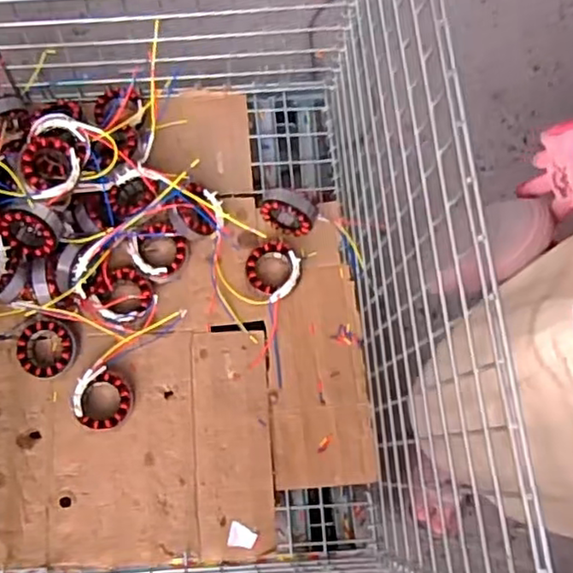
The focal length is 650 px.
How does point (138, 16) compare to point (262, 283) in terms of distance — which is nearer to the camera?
point (138, 16)

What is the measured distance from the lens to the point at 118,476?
0.907 m

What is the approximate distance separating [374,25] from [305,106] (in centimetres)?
29.8

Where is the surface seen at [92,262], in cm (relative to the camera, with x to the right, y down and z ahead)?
(-27.2, -3.3, 87.7)

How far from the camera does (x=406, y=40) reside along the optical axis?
69.3 cm

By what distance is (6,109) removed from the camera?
0.942 meters

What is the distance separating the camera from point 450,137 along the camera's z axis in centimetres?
60.8

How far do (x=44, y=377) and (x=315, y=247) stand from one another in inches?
17.85

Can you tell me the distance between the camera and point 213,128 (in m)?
1.074

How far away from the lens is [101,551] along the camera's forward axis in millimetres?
880

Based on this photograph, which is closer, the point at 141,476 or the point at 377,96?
the point at 377,96

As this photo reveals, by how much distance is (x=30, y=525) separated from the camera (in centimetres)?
86.8

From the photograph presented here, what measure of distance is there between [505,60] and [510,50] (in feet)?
0.076

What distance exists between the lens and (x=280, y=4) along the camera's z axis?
91.2 cm

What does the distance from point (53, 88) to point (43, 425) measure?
532 millimetres

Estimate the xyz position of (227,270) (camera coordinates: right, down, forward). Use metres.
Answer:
(-0.096, -0.025, 1.004)

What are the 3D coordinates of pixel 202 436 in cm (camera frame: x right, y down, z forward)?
(-12.6, 22.1, 93.9)

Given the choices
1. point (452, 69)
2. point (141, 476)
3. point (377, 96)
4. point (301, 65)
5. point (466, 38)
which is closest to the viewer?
point (452, 69)

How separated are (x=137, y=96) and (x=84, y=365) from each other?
0.439 metres

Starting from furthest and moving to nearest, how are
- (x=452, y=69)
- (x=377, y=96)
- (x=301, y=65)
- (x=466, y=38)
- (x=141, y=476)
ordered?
1. (x=466, y=38)
2. (x=301, y=65)
3. (x=141, y=476)
4. (x=377, y=96)
5. (x=452, y=69)

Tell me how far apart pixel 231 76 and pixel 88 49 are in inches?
9.16

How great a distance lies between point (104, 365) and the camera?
2.998ft

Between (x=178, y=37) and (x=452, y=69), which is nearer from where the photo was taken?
(x=452, y=69)
